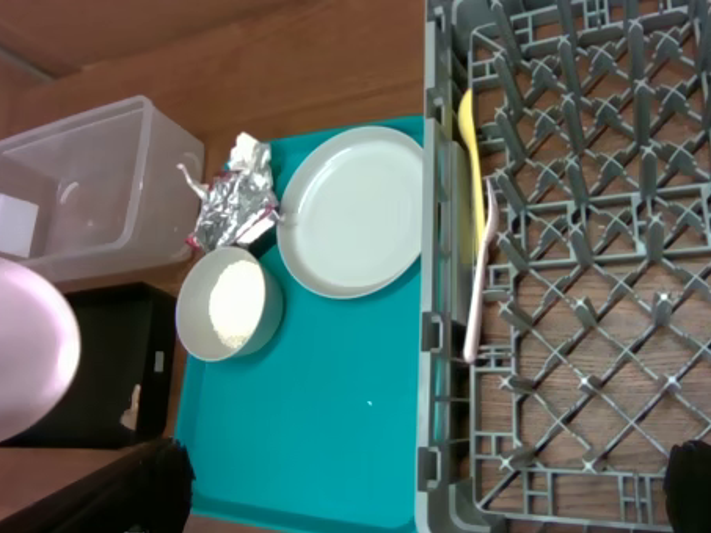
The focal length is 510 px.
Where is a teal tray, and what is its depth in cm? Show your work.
Pixel: (297, 417)
Endpoints: (290, 532), (316, 295)
Apparent span = sqrt((316 - 290)**2 + (532 - 295)**2) = 238 px
Real span ~ 22.8 cm
Distance = focal length * real span / apparent span = 510 * 22.8 / 238 = 48.9 cm
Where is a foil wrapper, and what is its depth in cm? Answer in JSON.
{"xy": [237, 217], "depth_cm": 54.7}
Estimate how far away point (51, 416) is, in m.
0.651
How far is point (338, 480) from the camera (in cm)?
47.5
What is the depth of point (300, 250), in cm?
55.3
